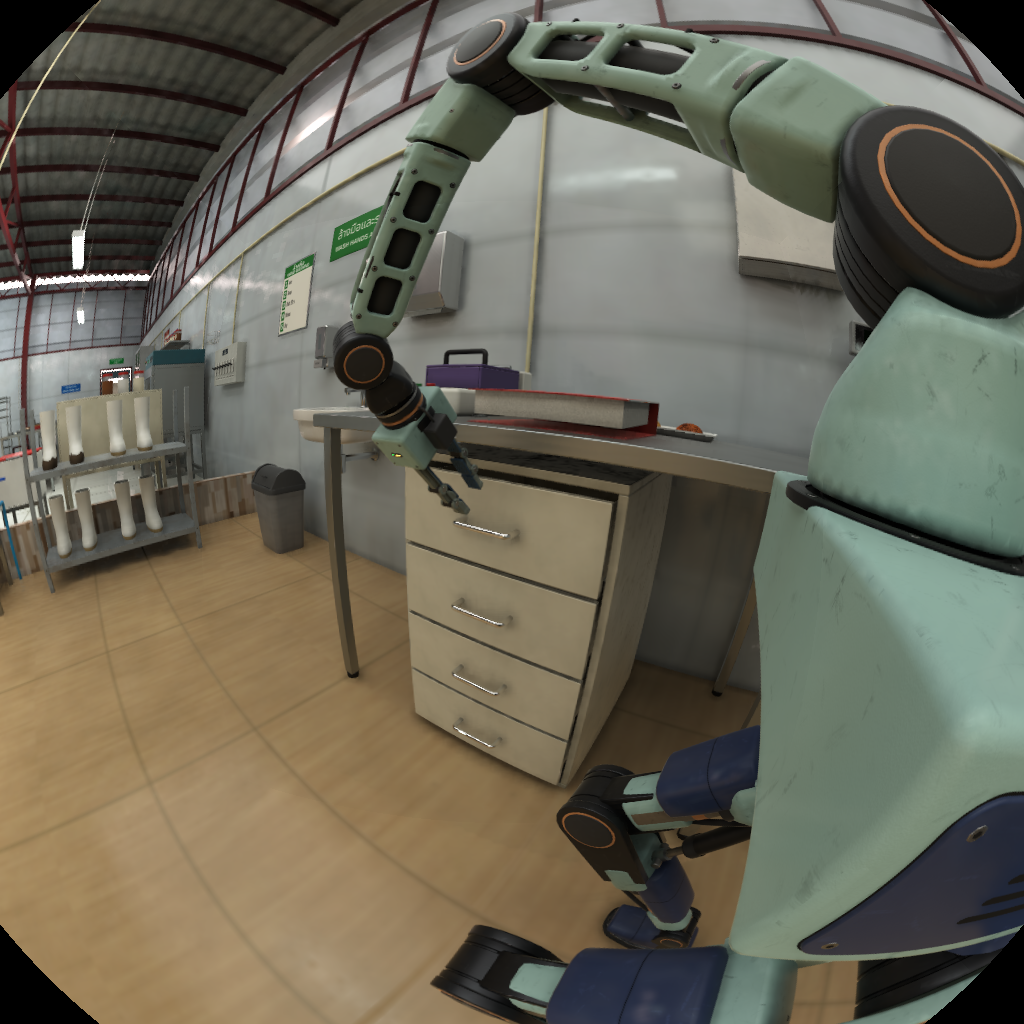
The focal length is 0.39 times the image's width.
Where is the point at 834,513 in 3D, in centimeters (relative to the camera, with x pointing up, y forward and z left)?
(-0.1, 11.3, -12.0)

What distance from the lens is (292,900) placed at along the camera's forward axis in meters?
0.426

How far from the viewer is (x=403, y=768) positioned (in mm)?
855

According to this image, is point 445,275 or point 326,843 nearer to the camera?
point 326,843

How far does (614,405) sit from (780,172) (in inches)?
19.69

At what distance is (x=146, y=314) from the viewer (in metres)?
6.329

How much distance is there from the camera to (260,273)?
2331 millimetres

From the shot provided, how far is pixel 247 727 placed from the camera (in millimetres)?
858

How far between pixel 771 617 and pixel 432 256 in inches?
65.74

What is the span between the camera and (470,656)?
0.859 meters

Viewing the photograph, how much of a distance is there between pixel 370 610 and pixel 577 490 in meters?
1.037

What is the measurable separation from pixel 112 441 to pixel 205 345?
2.500 m

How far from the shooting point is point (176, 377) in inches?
110.32

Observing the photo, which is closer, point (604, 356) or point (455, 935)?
point (455, 935)

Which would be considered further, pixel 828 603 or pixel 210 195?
pixel 210 195

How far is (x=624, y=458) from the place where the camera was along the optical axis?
0.563 meters

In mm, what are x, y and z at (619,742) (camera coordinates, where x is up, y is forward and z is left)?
(-672, 992, -313)

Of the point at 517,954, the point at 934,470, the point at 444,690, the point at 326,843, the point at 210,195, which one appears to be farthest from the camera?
the point at 210,195

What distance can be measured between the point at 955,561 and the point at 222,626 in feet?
6.144

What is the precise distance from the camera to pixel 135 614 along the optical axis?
1.184 meters

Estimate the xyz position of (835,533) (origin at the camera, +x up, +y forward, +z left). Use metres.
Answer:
(-0.007, 0.094, -0.100)

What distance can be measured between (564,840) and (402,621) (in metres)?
1.089

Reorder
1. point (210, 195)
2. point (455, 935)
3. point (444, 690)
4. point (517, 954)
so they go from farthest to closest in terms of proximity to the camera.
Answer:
point (210, 195) → point (444, 690) → point (455, 935) → point (517, 954)
